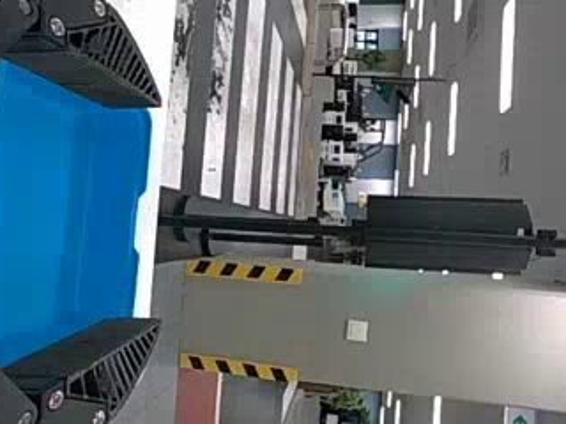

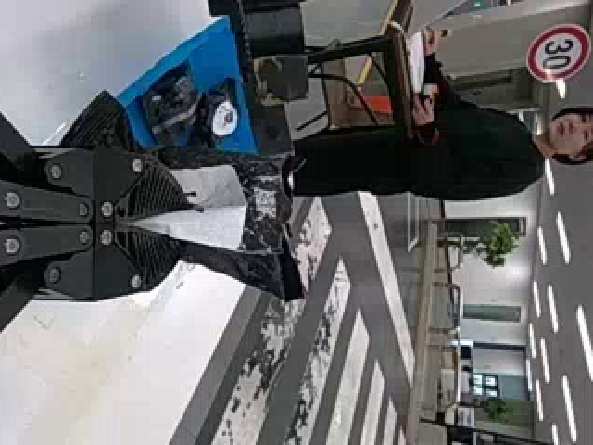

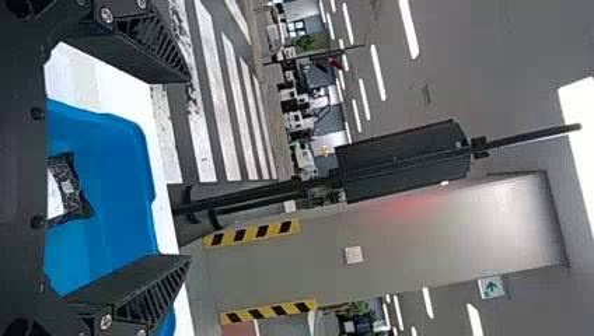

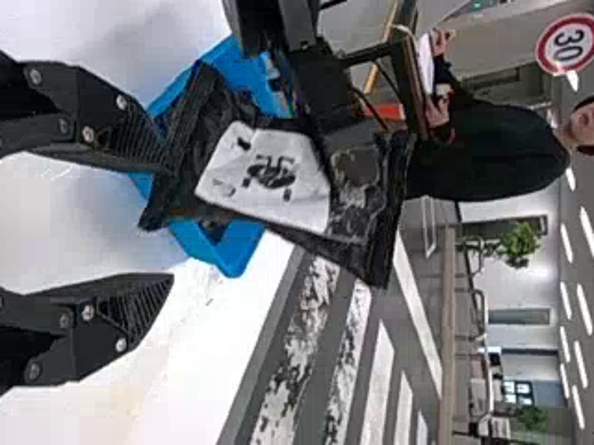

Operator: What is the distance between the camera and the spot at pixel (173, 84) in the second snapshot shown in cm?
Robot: 55 cm
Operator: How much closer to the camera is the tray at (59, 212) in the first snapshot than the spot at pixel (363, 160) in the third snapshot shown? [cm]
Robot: 120 cm
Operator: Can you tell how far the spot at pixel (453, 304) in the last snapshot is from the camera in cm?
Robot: 776 cm
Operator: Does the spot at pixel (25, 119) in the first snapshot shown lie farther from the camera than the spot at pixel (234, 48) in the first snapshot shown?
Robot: no
